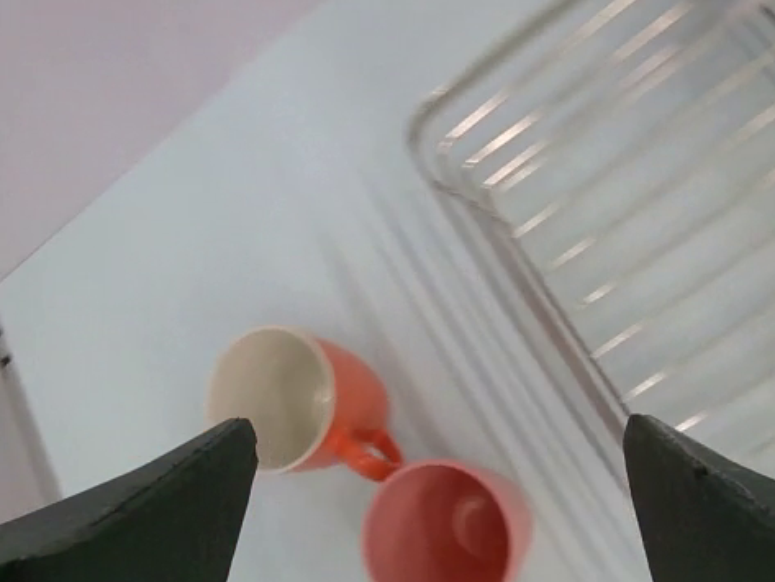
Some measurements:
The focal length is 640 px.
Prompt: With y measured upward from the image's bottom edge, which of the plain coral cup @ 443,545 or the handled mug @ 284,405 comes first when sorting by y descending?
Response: the handled mug

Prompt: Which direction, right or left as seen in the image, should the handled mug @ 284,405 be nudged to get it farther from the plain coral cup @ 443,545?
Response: left

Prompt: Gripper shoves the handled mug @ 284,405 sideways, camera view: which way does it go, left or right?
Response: left

